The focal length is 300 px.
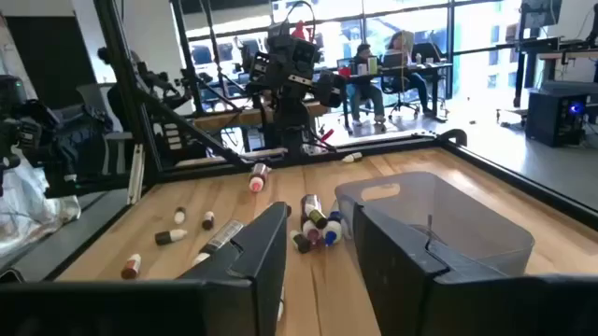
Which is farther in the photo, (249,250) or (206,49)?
(206,49)

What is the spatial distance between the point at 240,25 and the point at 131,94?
139.74 inches

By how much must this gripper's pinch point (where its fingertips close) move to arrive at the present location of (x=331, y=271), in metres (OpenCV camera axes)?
(0.031, 0.109, 0.268)

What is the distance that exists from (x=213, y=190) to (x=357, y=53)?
141.20 inches

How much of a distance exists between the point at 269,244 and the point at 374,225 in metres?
0.034

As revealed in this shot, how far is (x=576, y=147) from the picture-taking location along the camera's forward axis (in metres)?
3.013

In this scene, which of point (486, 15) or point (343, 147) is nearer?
point (343, 147)

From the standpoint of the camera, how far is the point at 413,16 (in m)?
3.839

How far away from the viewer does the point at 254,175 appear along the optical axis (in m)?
0.657

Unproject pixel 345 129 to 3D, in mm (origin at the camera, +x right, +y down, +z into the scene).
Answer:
(606, -491, 3893)

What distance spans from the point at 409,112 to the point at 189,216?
14.245ft

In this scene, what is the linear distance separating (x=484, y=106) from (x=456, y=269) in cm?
486.0

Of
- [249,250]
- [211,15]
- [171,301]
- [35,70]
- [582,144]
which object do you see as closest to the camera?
[171,301]

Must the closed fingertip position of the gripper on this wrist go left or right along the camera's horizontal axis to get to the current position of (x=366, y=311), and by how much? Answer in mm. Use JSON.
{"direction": "right", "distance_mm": 60}

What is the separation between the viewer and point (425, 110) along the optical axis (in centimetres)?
417.7

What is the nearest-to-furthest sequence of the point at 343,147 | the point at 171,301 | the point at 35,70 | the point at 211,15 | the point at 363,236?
the point at 171,301 < the point at 363,236 < the point at 343,147 < the point at 35,70 < the point at 211,15

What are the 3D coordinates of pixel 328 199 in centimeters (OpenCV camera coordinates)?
(5.7, 5.9, 57.1)

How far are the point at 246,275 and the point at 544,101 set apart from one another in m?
4.192

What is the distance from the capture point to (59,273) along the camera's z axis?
1.470 feet

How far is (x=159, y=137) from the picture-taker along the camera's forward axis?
2.595 feet

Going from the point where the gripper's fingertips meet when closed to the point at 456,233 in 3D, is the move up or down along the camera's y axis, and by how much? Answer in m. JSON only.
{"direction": "down", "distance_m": 0.069}

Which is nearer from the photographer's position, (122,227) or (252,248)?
(252,248)

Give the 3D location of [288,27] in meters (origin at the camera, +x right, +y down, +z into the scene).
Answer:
(-0.020, -0.301, 0.651)

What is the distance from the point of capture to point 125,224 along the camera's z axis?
0.574m

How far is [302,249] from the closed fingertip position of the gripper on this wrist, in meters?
0.319

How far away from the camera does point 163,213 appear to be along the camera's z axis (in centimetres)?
59.9

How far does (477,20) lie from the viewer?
12.549ft
